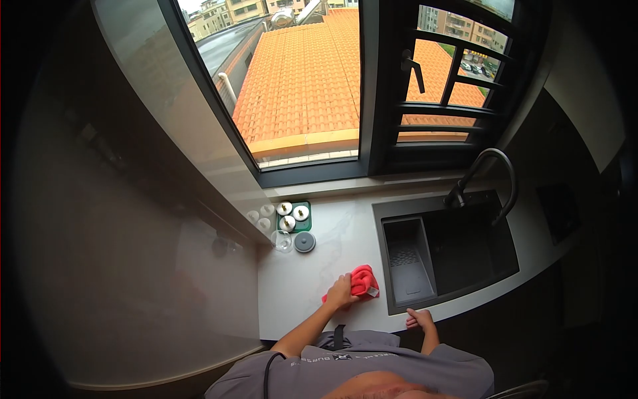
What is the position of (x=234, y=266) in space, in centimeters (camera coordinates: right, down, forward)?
(-37.7, 26.9, 78.5)

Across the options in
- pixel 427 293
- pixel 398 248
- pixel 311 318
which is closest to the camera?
pixel 311 318

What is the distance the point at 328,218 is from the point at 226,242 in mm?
458

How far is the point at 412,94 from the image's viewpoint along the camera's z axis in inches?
175.70

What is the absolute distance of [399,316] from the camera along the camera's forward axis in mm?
654

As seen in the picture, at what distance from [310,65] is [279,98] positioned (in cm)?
220.5

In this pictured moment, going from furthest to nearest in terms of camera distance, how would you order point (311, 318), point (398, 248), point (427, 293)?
point (398, 248) > point (427, 293) > point (311, 318)

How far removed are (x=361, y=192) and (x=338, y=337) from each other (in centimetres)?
59.9

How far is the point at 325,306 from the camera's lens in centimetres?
55.2

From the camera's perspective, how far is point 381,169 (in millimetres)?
845

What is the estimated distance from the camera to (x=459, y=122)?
396.6 centimetres

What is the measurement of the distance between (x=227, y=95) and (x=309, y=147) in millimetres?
4220

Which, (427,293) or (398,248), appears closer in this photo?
(427,293)

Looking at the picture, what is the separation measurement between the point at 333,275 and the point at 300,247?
0.564 ft

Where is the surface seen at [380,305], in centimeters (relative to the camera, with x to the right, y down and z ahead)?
(22.0, 39.0, 68.2)

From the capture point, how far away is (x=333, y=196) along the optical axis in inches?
35.00

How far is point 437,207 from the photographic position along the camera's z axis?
33.94 inches

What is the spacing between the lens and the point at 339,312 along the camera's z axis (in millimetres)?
680

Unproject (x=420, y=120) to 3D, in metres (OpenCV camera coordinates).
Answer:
(2.207, -1.859, 3.945)

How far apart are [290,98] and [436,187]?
489.8cm

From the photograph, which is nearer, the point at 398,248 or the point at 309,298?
the point at 309,298

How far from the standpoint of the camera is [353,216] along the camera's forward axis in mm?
857

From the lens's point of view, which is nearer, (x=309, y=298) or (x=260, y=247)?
(x=309, y=298)
